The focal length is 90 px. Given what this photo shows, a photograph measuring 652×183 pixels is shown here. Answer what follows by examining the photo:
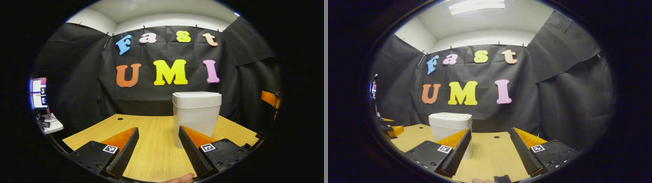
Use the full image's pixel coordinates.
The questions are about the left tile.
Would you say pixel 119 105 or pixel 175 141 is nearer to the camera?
pixel 175 141

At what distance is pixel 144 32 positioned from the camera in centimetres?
87.5

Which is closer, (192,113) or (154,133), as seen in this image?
(192,113)

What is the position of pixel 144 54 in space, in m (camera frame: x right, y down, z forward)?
(-0.191, -0.485, 0.863)

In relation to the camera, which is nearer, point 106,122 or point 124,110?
point 106,122

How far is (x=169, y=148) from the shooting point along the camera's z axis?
29.6 centimetres

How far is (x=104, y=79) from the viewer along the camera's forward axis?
0.79 m

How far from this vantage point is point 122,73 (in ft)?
2.76

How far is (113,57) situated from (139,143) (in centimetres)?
104.0

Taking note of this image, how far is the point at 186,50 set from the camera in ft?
2.79

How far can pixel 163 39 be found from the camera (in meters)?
0.87

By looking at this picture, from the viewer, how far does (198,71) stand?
82.0 centimetres

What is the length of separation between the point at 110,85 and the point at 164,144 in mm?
844

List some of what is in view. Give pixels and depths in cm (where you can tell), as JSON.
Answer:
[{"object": "wooden table", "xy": [155, 154], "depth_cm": 24.9}, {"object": "white garbage bin", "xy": [196, 115], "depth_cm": 25.2}, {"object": "lit monitor", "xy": [39, 92]}]

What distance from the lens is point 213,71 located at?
78.3 centimetres

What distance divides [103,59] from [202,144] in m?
1.17

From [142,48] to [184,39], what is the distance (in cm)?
53.7

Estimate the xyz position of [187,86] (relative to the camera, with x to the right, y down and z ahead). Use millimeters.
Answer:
(264, -60, 823)
